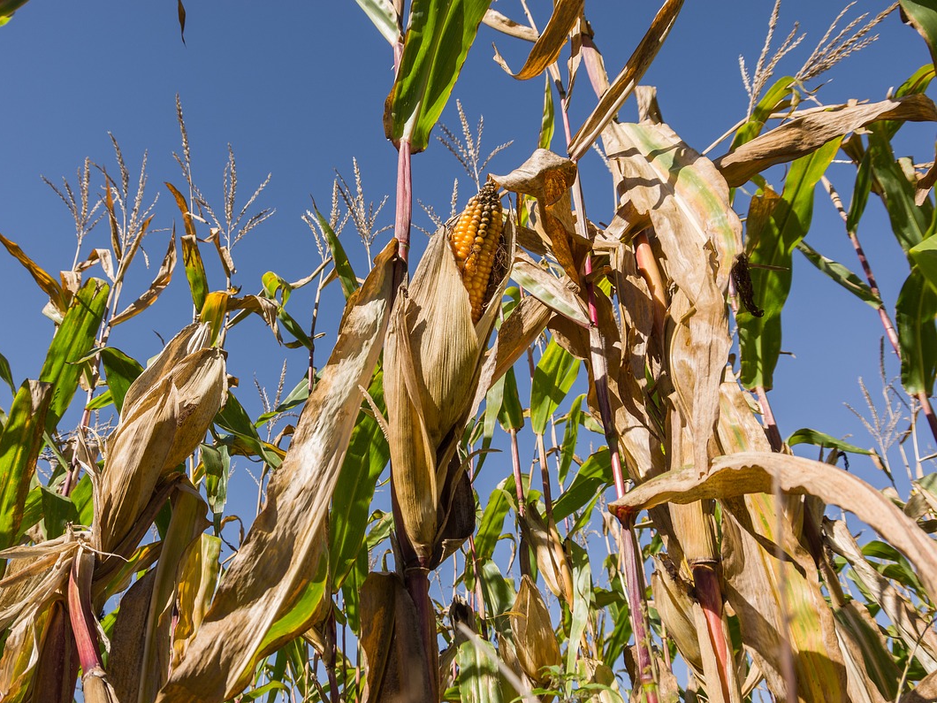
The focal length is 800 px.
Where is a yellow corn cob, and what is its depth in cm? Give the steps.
Location: (477, 245)
Edges: (473, 321), (485, 181)
Size in pixels = √((485 - 473)² + (321 - 181)²) = 141 px
Actual size ≈ 11.2 cm
Depth = focal length · actual size / size in pixels = 800 · 11.2 / 141 = 63.5 cm
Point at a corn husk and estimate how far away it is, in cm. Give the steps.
Location: (431, 393)
Edges: (420, 561), (443, 228)
Size in pixels = √((443 - 420)² + (561 - 228)²) = 334 px
Actual size ≈ 21.6 cm
Depth = focal length · actual size / size in pixels = 800 · 21.6 / 334 = 51.7 cm
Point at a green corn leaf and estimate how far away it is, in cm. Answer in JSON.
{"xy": [0, 508], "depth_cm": 71.9}
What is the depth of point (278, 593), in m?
0.48
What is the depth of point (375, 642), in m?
0.48
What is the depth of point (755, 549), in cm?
52.9
